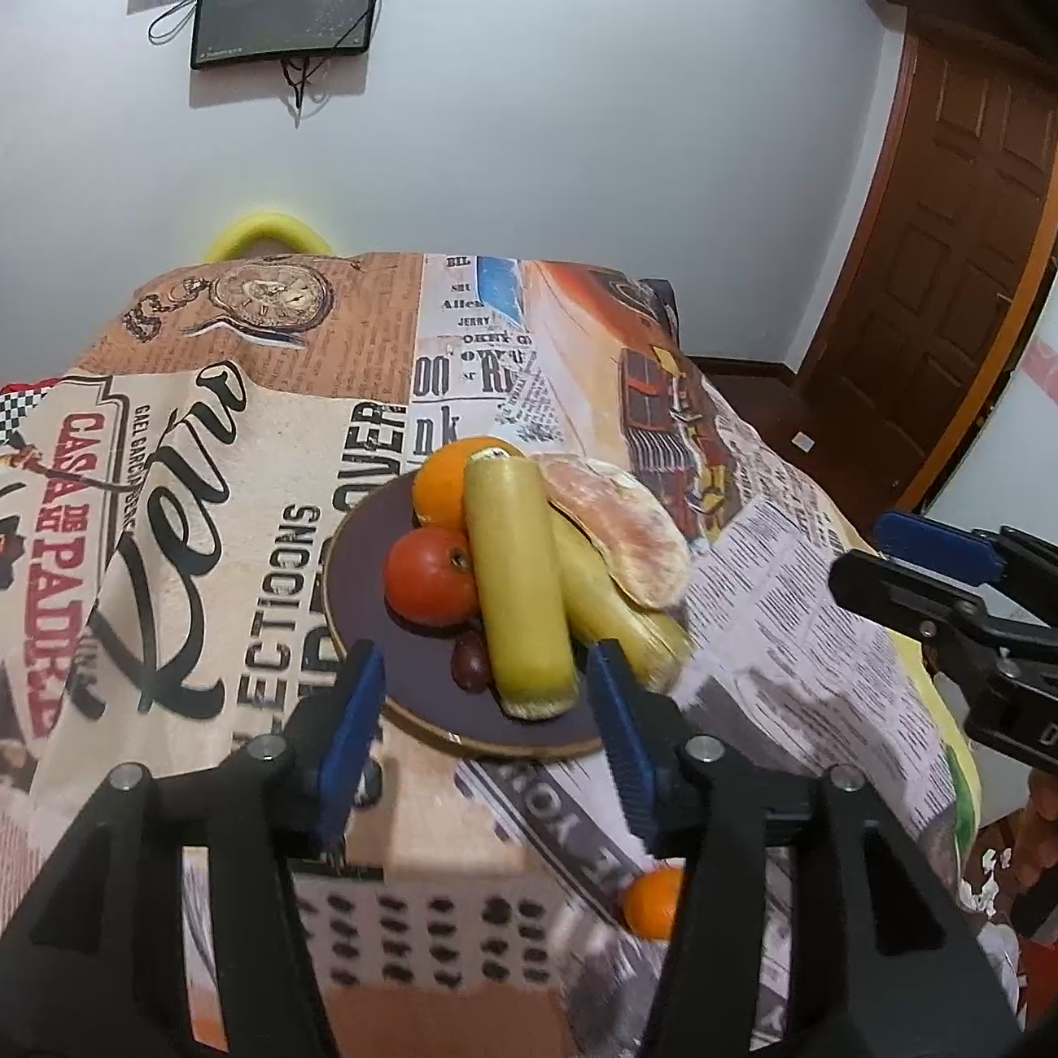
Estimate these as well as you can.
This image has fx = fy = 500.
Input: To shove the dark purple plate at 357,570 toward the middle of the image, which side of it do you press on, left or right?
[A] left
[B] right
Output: [A]
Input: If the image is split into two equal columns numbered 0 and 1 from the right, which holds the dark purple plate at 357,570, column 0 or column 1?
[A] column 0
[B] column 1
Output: [B]
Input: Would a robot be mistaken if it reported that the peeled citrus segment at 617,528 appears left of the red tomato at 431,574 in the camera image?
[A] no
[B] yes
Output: [B]
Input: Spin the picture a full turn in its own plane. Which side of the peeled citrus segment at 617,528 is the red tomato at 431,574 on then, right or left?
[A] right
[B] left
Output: [B]
